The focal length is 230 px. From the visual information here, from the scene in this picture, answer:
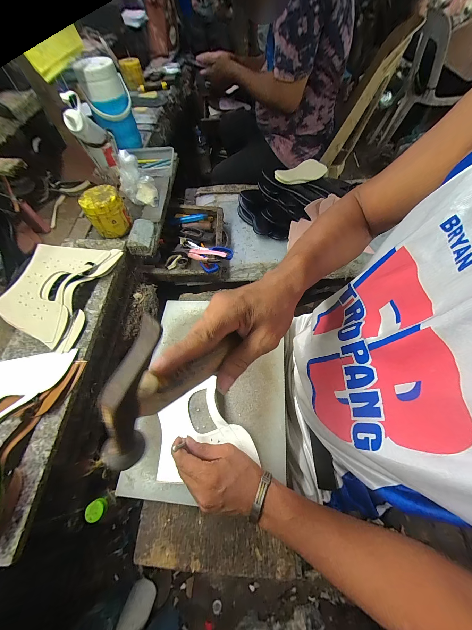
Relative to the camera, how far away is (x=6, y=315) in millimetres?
437

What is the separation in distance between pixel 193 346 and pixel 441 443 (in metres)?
0.231

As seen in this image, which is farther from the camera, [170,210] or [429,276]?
[170,210]

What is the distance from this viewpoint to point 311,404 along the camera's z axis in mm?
354

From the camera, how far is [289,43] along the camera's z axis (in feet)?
2.295

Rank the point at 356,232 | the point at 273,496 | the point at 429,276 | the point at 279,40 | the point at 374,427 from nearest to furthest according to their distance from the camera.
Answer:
the point at 429,276, the point at 374,427, the point at 273,496, the point at 356,232, the point at 279,40

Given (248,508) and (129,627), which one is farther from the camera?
(129,627)

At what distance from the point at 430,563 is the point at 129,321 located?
59.9cm

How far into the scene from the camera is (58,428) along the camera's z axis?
0.364 metres

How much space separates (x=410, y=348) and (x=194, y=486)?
311 mm

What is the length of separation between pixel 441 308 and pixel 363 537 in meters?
0.270

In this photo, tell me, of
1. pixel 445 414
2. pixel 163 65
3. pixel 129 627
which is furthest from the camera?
pixel 163 65

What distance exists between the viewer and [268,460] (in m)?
0.375

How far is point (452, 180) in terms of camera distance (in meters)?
0.211

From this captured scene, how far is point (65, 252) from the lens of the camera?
50.2cm

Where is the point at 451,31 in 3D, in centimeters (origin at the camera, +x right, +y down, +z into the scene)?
(127.5, -168.0, 134.4)

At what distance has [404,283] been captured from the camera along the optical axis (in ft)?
0.815

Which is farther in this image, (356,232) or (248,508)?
(356,232)

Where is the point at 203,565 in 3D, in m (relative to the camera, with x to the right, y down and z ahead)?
(-0.048, 0.376, 0.341)

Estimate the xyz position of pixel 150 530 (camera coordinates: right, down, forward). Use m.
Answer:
(-0.139, 0.348, 0.367)

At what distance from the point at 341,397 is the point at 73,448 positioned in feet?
1.503

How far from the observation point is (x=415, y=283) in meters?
0.235

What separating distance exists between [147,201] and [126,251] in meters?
0.206
